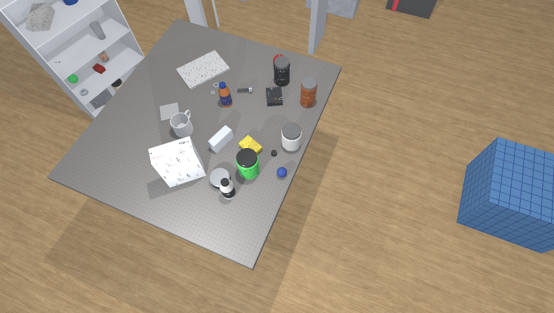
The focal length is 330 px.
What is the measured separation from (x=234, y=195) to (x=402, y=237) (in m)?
1.319

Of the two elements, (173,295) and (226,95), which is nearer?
(226,95)

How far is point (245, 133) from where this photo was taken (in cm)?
145.4

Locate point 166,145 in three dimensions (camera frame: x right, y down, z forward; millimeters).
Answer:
(-397, -39, 1186)

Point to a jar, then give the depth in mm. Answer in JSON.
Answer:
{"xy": [281, 71], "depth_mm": 1475}

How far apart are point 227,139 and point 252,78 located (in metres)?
0.368

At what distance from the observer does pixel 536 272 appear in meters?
2.000

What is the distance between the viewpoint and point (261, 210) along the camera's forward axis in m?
1.284

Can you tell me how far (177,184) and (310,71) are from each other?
2.699 feet

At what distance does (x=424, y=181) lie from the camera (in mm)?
2298

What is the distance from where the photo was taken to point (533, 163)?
1.903 meters

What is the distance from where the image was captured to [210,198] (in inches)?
51.71

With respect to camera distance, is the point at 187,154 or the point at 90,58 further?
the point at 90,58

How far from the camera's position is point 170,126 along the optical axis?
4.855 feet

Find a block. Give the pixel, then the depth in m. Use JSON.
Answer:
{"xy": [221, 139], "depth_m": 1.373}

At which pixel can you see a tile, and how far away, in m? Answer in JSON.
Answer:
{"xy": [168, 111], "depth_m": 1.514}

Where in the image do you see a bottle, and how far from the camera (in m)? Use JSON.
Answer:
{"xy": [227, 188], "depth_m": 1.232}

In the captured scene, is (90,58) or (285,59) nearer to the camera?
(285,59)

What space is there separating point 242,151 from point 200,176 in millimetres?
216

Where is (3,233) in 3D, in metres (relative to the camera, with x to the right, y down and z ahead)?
(-1.814, 0.514, 2.197)

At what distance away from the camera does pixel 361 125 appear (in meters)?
2.529
